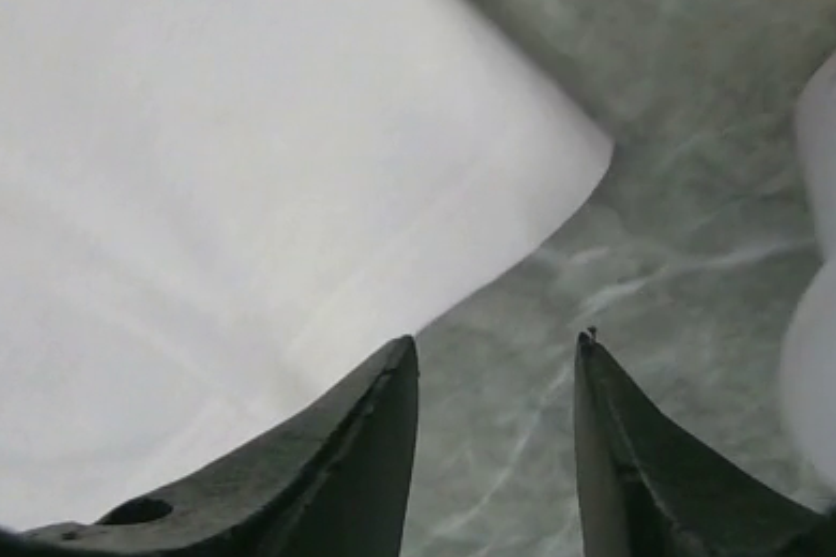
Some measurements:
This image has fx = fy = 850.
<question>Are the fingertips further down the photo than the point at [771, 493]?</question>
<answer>no</answer>
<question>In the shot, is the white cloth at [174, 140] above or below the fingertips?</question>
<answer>above</answer>
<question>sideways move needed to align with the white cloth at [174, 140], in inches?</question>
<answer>3.2 in to the left</answer>
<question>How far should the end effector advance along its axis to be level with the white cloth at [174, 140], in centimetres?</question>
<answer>7.3 cm</answer>
